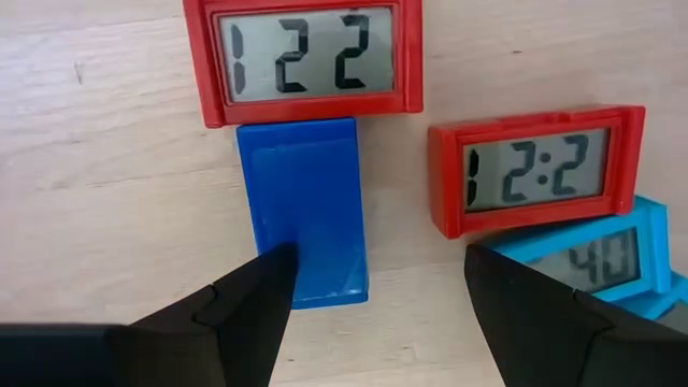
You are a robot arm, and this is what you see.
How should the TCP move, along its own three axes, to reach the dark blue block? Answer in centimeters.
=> 2.3 cm left; 1.9 cm up; 0.2 cm back.
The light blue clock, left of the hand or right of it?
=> Right.
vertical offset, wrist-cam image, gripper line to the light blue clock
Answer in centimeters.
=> 0.2 cm down.
